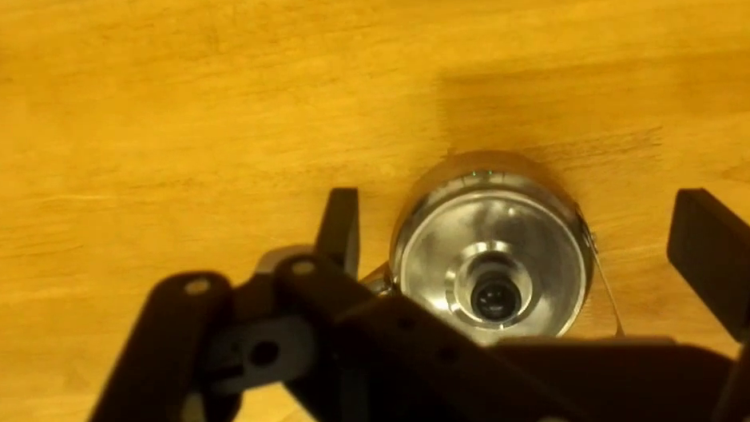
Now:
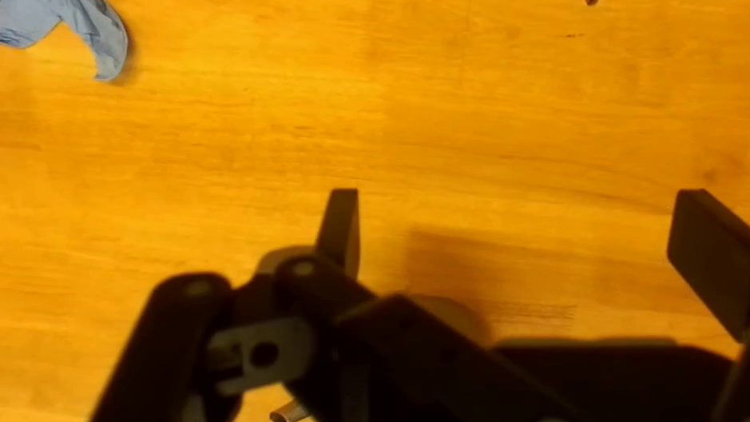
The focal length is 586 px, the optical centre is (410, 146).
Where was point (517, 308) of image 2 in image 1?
[589, 147]
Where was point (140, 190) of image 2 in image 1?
[126, 103]
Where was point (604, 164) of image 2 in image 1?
out of view
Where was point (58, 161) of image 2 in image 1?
[35, 91]
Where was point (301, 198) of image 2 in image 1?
[304, 68]
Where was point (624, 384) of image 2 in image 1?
on the gripper
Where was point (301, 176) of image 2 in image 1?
[298, 40]
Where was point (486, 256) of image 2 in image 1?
[536, 87]
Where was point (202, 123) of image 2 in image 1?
[176, 5]
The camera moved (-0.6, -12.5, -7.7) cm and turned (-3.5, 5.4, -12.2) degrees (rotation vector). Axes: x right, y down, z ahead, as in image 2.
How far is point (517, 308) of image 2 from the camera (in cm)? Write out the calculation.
Same point in image 1: (589, 147)
Lens distortion: small
With the camera's turn undone = (589, 147) rotated by (3.5, -5.4, 12.2) degrees = (530, 143)
Parallax in y = 143 - 308 = -165 px
Pixels from centre = 143 - 146 = -3 px
Depth = (focal length × move down - pixels from centre × move ahead) / parallax = (586 × (-12.5) - (-3) × (-7.7)) / (-165) = (-7325 - 23.1) / (-165) = -7348.1 / (-165) = 44.5 cm
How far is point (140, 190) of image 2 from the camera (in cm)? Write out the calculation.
Same point in image 1: (126, 103)
Lens distortion: small
With the camera's turn undone = (126, 103) rotated by (3.5, -5.4, 12.2) degrees = (72, -5)
Parallax in y = -5 - 190 = -195 px
Pixels from centre = -5 - 146 = -151 px
Depth = (focal length × move down - pixels from centre × move ahead) / parallax = (586 × (-12.5) - (-151) × (-7.7)) / (-195) = (-7325 - 1162.7) / (-195) = -8487.7 / (-195) = 43.5 cm
